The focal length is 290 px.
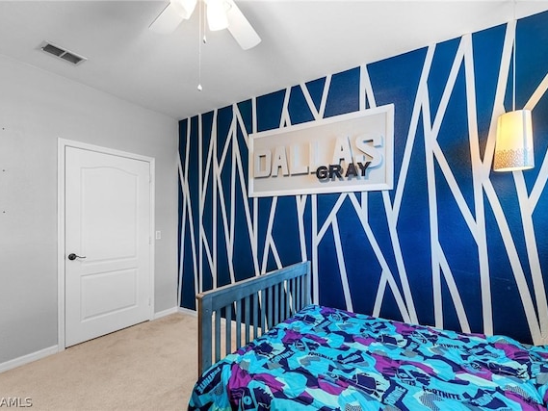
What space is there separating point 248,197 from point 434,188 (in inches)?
69.4

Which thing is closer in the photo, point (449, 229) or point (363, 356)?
point (363, 356)

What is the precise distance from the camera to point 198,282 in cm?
355

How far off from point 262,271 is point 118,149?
6.73 ft

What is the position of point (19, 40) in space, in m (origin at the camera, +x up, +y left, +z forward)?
(1.23, 1.90, 2.14)

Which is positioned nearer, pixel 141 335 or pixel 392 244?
pixel 392 244

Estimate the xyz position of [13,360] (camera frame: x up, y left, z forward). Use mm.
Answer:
(-1273, 2143, 2361)

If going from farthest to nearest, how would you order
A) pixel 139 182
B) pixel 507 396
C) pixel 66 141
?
1. pixel 139 182
2. pixel 66 141
3. pixel 507 396

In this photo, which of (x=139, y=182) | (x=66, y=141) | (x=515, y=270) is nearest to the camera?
(x=515, y=270)

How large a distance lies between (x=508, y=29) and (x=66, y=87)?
11.9ft

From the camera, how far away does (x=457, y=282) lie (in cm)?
209

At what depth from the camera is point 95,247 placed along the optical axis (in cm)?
294

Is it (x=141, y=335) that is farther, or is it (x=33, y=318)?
(x=141, y=335)

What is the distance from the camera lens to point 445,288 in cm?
212

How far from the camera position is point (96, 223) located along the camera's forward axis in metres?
2.94

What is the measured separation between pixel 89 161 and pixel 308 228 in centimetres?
229

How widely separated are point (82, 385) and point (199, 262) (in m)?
1.64

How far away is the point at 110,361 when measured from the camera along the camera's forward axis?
2.45 m

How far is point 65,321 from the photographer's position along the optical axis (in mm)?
2697

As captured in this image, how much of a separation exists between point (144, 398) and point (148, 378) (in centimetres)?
25

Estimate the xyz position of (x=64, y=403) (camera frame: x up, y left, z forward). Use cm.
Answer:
(-131, 138, 190)

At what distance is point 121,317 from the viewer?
3149mm

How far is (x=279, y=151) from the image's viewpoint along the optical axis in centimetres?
290
